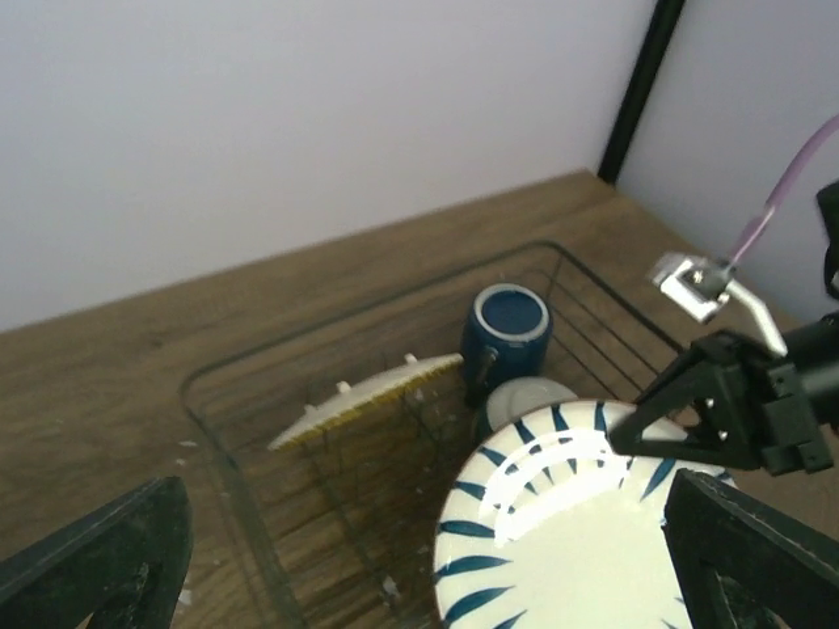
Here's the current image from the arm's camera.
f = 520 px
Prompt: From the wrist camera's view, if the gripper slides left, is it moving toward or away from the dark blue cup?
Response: away from

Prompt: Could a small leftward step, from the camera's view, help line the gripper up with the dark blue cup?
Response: no

